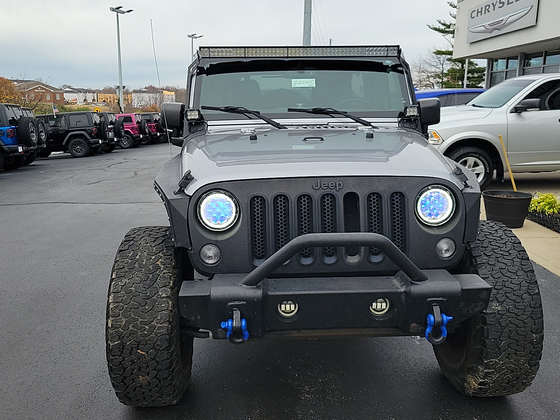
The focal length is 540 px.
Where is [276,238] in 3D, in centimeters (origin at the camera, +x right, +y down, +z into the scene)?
(-2, 13, 252)

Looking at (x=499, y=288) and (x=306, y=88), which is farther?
(x=306, y=88)

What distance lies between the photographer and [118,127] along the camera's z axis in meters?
22.8

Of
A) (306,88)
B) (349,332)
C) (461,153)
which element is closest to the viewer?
(349,332)

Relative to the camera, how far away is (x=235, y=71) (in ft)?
12.9

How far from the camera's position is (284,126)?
3611 millimetres

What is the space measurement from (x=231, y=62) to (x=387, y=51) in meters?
1.13

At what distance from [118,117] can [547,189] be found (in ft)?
68.0

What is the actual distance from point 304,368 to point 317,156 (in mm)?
1360

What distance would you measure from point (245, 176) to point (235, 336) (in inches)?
28.5

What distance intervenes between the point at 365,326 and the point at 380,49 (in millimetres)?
2331

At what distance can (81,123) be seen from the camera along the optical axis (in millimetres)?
21047

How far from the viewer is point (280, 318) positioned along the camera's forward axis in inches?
92.9

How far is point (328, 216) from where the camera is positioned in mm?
2535

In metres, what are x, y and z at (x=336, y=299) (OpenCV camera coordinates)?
(0.24, 0.38, 2.31)

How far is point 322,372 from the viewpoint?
327cm

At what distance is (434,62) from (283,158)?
44524mm

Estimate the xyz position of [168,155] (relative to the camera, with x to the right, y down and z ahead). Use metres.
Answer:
(-4.09, -2.00, 20.16)

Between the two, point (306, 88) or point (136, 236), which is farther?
point (306, 88)

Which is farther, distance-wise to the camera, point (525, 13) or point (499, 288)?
point (525, 13)

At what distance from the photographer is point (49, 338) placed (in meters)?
3.87

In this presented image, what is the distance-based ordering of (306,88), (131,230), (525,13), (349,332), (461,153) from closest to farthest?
(349,332)
(131,230)
(306,88)
(461,153)
(525,13)

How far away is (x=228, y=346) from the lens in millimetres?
3668
